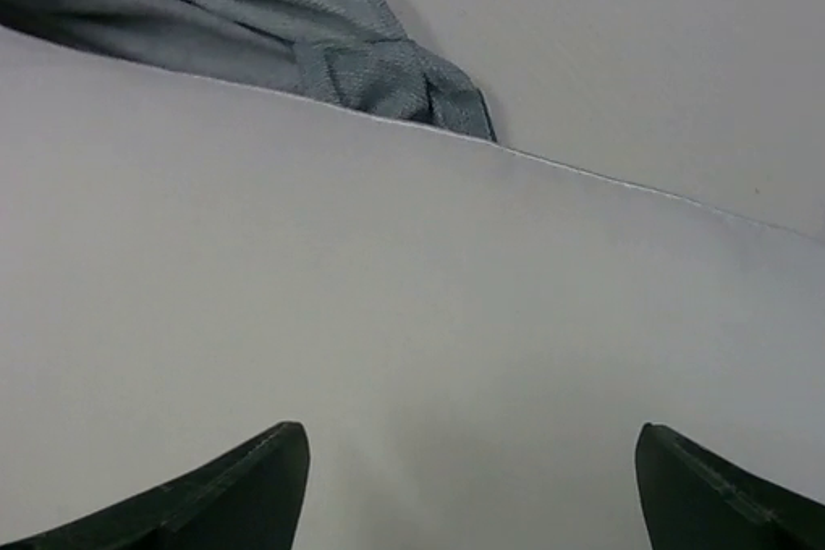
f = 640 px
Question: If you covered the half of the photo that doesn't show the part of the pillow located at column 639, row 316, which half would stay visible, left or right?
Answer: right

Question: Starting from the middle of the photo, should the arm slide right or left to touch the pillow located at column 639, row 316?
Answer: right

